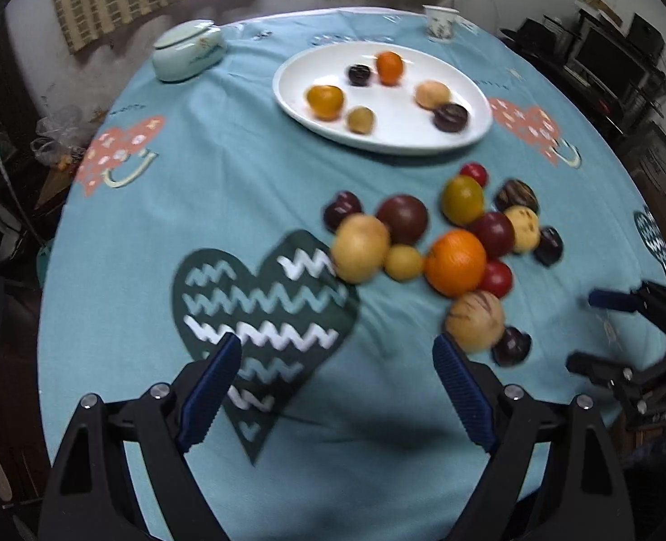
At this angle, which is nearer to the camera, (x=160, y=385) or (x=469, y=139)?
(x=160, y=385)

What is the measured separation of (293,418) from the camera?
15.7cm

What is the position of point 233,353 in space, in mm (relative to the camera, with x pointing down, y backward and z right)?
(34, -105, -41)

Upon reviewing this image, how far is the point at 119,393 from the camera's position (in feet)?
0.503

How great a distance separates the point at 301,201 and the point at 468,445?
8.91 inches

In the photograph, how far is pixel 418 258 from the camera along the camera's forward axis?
184mm

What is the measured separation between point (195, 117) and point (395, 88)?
0.254m

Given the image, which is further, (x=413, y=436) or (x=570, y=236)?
(x=570, y=236)

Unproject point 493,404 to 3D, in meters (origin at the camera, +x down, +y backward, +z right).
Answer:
(0.041, -0.067, 0.048)

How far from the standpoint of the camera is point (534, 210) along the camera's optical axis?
0.205 metres

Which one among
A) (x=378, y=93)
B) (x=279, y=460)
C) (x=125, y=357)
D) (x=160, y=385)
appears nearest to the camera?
(x=160, y=385)

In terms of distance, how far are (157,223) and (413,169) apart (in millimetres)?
241

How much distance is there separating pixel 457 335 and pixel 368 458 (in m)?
0.097

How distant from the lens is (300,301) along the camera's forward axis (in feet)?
0.618

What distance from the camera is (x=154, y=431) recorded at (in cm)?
5.3

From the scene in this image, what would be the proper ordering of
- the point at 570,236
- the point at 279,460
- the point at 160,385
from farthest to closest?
1. the point at 570,236
2. the point at 279,460
3. the point at 160,385

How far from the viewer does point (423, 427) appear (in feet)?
0.504

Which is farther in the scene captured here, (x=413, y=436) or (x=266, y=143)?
(x=266, y=143)

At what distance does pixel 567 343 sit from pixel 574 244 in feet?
0.371

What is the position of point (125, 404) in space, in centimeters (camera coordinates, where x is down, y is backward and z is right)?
(4.4, -6.3, -6.6)

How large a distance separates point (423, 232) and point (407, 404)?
0.389 feet

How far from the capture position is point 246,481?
0.137 metres

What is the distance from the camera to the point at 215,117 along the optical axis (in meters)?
0.270
